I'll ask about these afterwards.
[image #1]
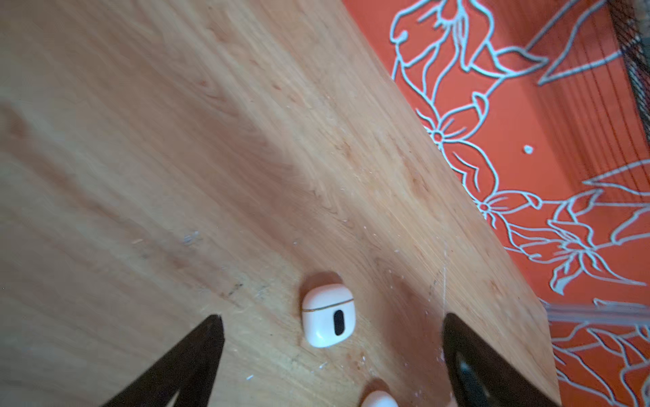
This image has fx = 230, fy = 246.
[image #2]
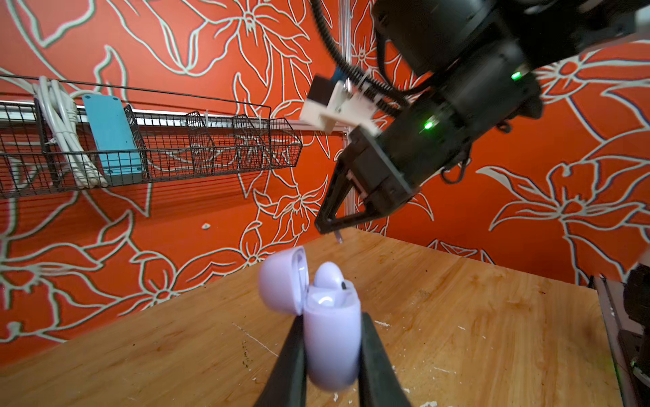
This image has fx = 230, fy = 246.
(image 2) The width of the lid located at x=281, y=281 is 2.0 cm.
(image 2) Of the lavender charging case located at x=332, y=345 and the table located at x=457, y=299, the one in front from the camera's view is the lavender charging case.
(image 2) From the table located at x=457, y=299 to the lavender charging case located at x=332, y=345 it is 51.8 cm.
